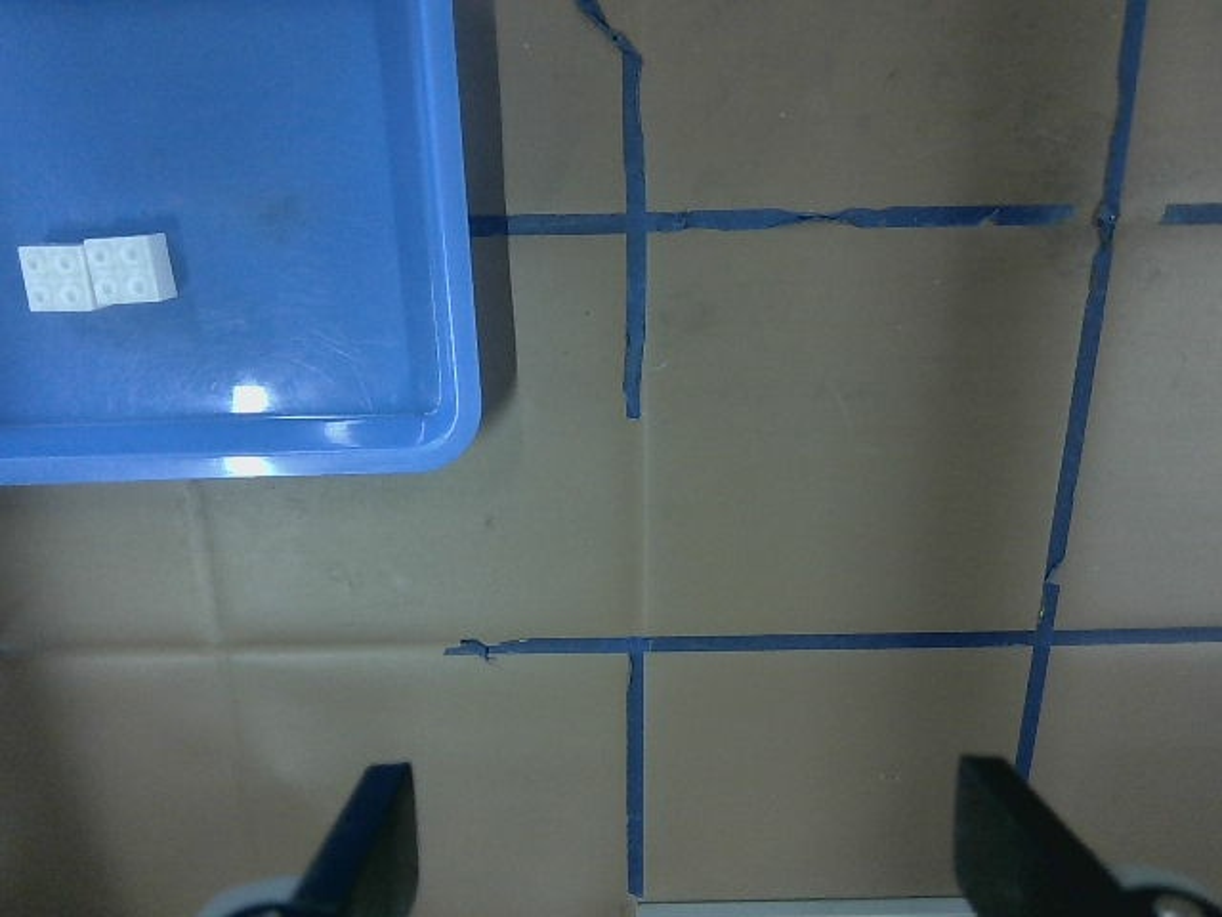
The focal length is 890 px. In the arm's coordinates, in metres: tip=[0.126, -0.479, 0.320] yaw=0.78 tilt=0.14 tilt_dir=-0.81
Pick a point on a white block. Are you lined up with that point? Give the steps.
White block: at (58, 285)
Going straight down, the gripper lands at: (638, 413)
Offset right in the picture ≈ -0.287 m
Offset up in the picture ≈ 0.077 m
Picture right, in the arm's axes = (cos(yaw), sin(yaw)) = (cos(0.78), sin(0.78)) = (0.711, 0.703)
Picture up, in the arm's axes = (-sin(yaw), cos(yaw)) = (-0.703, 0.711)
Move = offset right × picture right + offset up × picture up = -0.287 × (0.711, 0.703) + 0.077 × (-0.703, 0.711) = (-0.258, -0.147) m
New position = tip + move = (0.126, -0.479) + (-0.258, -0.147) = (-0.132, -0.626) m
Length of the move = √((-0.258)² + (-0.147)²) = 0.297 m
Lined up (within 0.02 m)? 0.297 ≥ 0.02, so no
